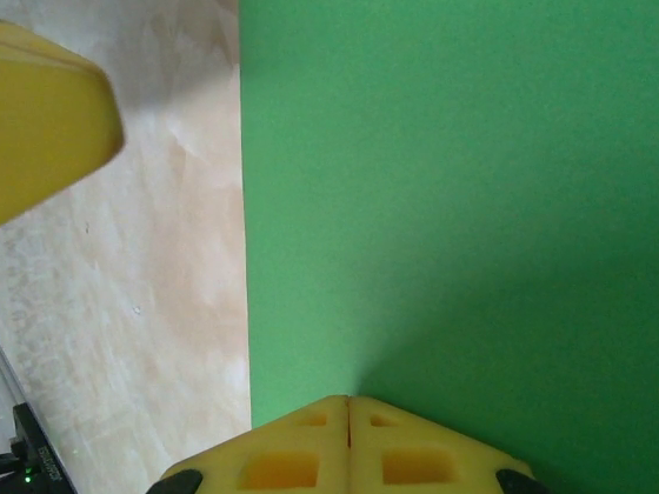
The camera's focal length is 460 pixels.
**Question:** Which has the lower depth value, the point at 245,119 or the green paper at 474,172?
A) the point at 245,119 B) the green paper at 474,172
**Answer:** B

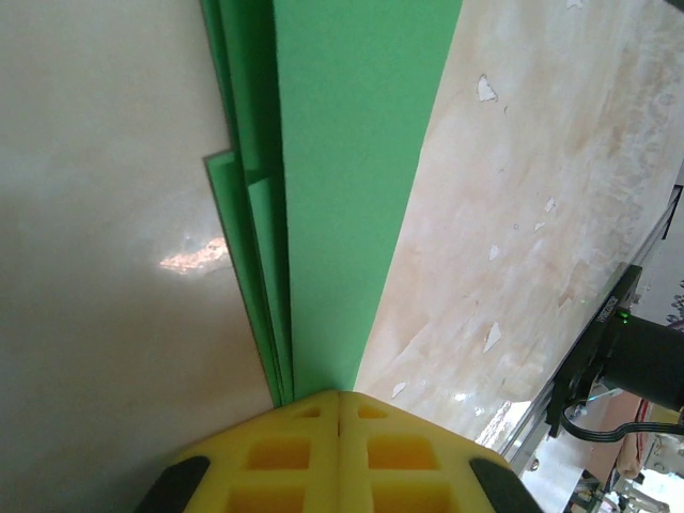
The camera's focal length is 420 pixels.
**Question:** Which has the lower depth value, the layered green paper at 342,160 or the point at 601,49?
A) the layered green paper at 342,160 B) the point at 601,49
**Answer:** A

